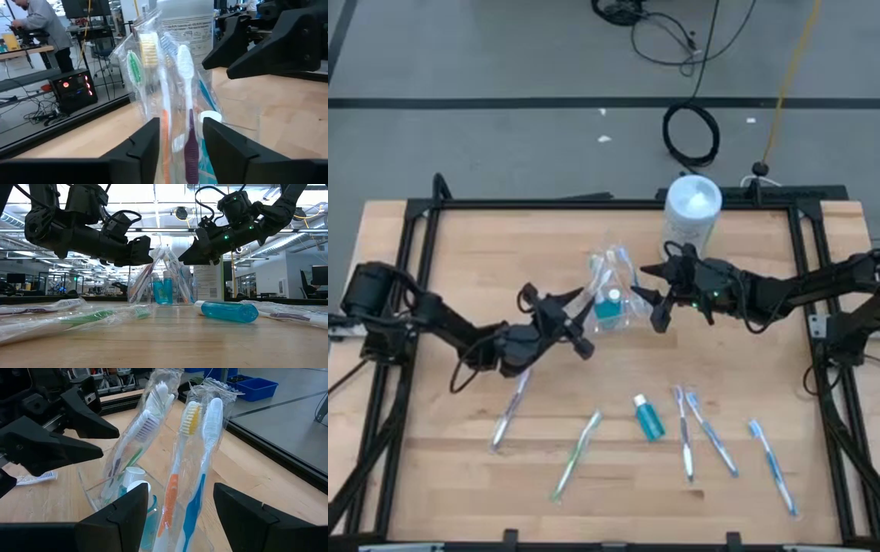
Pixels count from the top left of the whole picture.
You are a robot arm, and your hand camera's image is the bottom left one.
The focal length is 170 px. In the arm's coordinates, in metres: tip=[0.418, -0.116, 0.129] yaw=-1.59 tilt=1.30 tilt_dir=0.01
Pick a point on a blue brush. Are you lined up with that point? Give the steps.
Blue brush: pixel (195, 502)
Going straight down, the gripper lands at: (182, 531)
Gap right in the image: about 0.012 m
Gap up in the image: about 0.011 m
Image right, in the arm's axes = (cos(yaw), sin(yaw)) = (cos(-1.59), sin(-1.59)) = (-0.019, -1.000)
Image up, in the arm's axes = (-sin(yaw), cos(yaw)) = (1.000, -0.019)
Move = gap right * image right + gap up * image up = 0.012 * (-0.019, -1.000) + 0.011 * (1.000, -0.019) = (0.011, -0.012) m
New position = tip + move = (0.418, -0.116) + (0.011, -0.012) = (0.429, -0.128) m
Distance to move = sqrt(0.011^2 + (-0.012)^2) = 0.016 m
Lined up (within 0.02 m)? 0.016 < 0.02, so yes
